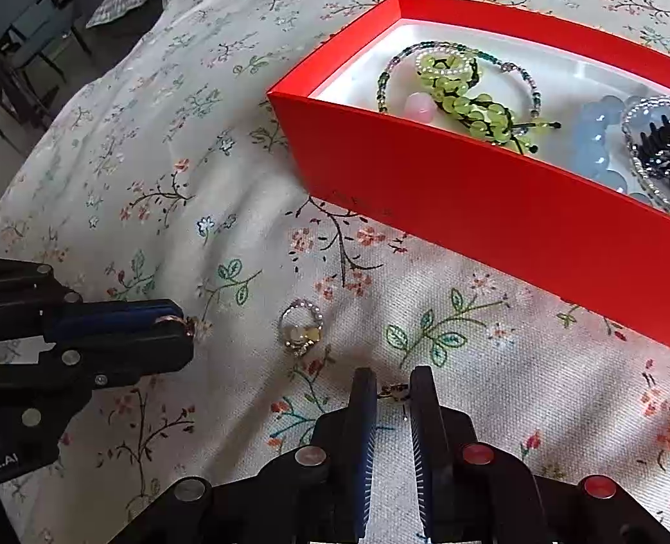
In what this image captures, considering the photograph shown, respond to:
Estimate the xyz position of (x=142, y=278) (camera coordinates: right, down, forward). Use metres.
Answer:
(-0.097, 0.003, 0.182)

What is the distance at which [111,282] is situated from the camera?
0.188m

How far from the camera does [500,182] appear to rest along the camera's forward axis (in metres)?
0.097

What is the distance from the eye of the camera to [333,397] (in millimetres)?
130

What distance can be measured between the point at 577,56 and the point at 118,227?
0.244 metres

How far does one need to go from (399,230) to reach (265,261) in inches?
2.22

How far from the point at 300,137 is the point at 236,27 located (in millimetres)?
244

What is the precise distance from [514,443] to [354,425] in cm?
5.5

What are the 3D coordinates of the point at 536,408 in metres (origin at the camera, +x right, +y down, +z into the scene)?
(0.062, 0.043, 0.107)

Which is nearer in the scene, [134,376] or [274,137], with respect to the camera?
[134,376]

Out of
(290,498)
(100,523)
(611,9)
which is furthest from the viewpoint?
(611,9)

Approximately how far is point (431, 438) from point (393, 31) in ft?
0.545

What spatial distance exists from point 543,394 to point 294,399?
84mm

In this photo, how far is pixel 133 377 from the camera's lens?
127 mm

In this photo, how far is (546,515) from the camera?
5.5 cm

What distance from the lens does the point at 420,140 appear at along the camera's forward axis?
0.339 feet

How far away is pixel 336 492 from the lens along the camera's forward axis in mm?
72

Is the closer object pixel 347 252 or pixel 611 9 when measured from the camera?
pixel 347 252

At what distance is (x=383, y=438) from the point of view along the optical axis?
0.120m

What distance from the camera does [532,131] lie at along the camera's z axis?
116 millimetres

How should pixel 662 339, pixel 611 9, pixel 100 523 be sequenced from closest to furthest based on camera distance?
pixel 662 339 < pixel 100 523 < pixel 611 9

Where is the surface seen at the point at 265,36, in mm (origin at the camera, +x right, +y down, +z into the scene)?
(-60, -182, 268)

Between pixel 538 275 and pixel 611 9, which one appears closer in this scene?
pixel 538 275
